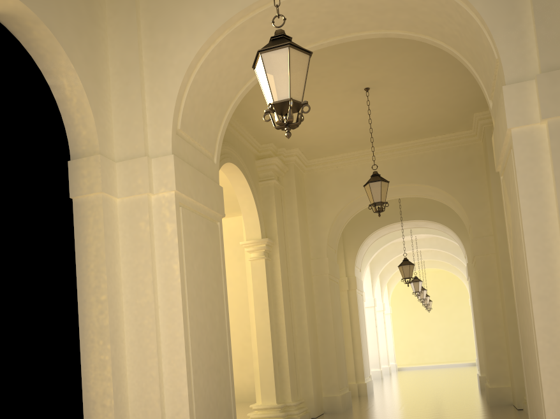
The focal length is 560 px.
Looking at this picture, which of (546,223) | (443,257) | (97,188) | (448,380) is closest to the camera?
(546,223)

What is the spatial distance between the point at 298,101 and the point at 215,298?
3398mm

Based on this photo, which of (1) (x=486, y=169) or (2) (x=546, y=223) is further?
(1) (x=486, y=169)

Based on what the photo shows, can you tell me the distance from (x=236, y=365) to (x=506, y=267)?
10.4 metres

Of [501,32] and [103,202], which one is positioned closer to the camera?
[501,32]

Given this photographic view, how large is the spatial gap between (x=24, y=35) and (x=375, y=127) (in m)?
8.73

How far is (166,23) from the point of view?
706 centimetres

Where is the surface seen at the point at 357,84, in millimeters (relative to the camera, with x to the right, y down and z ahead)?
(1469, -2338, 11244)

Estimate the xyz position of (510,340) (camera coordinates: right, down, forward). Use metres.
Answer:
(5.01, 2.83, 11.94)

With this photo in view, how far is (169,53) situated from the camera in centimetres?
697

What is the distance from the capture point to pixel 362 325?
18975mm

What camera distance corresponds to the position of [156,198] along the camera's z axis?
661 cm

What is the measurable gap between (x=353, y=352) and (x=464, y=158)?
24.5 ft

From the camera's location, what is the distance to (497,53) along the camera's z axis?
5870 mm

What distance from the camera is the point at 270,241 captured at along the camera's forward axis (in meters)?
12.9

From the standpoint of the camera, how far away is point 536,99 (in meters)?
5.58

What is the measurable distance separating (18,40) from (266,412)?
8.84 m

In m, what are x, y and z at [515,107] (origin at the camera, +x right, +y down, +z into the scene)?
(2.24, -0.94, 5.61)

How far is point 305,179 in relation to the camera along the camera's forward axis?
15.2 meters

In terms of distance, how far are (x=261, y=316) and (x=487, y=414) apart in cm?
528

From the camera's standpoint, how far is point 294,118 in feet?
41.0

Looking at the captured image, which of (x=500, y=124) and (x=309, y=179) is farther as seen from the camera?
(x=309, y=179)

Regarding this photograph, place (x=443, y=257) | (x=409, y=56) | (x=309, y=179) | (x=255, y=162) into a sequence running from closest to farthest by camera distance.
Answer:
(x=409, y=56) < (x=255, y=162) < (x=309, y=179) < (x=443, y=257)
